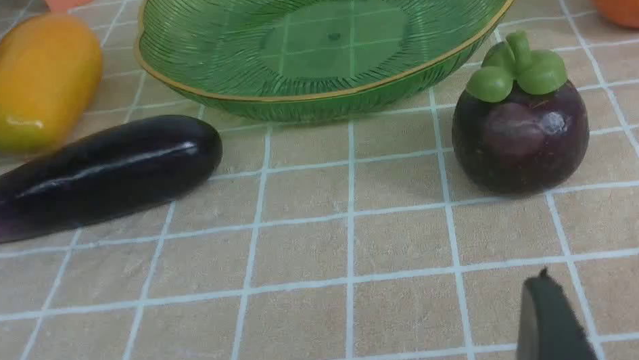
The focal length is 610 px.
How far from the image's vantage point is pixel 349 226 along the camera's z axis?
0.298 metres

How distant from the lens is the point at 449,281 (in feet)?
0.858

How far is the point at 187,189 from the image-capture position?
12.87 inches

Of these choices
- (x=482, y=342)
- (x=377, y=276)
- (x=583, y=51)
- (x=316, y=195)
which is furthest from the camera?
(x=583, y=51)

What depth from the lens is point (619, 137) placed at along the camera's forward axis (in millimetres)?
302

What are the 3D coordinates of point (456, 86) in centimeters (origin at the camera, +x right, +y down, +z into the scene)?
(8.2, -5.6, 36.0)

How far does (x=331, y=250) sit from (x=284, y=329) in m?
0.045

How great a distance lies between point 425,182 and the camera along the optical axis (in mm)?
308

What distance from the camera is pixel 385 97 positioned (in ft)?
1.091

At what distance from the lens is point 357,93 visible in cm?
31.7

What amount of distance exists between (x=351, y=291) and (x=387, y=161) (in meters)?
0.085

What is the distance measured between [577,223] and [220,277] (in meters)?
0.166

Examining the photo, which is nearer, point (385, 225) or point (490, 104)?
point (490, 104)

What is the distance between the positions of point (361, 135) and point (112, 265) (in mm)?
145

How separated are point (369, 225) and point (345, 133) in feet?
0.238

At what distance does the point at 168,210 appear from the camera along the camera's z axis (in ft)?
1.093

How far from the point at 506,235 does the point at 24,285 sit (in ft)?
0.764

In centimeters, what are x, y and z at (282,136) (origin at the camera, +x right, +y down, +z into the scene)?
(-2.1, -2.5, 35.9)

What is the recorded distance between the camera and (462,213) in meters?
0.288

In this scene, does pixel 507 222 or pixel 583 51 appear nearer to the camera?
pixel 507 222

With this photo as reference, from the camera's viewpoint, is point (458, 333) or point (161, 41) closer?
point (458, 333)

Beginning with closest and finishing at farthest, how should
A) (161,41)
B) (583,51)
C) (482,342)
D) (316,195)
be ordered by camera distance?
(482,342) → (316,195) → (583,51) → (161,41)

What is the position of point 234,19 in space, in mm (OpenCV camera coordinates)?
(-63, -120, 466)
